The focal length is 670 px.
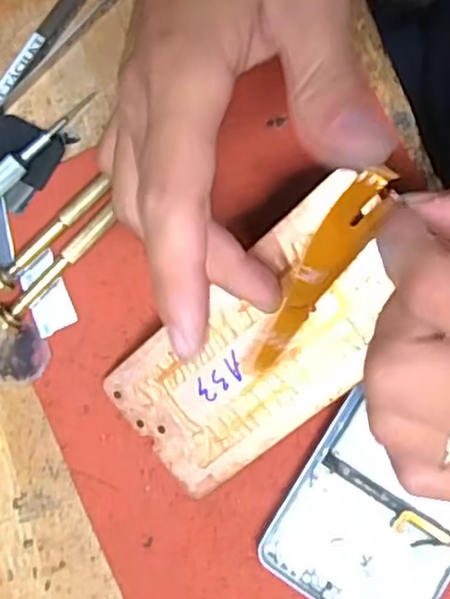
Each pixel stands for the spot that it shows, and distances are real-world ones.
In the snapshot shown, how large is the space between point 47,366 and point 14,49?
0.515 feet

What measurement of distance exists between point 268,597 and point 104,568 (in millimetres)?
74

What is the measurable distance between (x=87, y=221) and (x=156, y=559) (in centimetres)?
15.4

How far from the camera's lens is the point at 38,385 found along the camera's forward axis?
0.318 meters

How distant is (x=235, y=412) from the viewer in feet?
0.963

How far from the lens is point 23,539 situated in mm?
323

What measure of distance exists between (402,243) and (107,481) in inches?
7.36

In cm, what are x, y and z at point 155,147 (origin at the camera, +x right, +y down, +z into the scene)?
(-2.0, -4.5, 19.0)

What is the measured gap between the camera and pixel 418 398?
0.186 metres

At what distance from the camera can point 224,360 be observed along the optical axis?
28.9 cm

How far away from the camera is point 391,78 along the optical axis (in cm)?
30.9

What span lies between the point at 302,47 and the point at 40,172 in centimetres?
16.7

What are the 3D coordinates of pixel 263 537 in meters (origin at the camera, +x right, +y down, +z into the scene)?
(0.017, 0.101, 0.308)

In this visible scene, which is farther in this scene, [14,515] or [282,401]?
[14,515]

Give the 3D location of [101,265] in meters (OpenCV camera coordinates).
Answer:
(-0.058, -0.017, 0.313)

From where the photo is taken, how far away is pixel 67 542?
32.2 centimetres

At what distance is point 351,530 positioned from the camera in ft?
0.996

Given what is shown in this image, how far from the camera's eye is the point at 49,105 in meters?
0.320

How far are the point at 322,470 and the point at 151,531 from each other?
3.18 inches

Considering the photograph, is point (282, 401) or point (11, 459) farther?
point (11, 459)
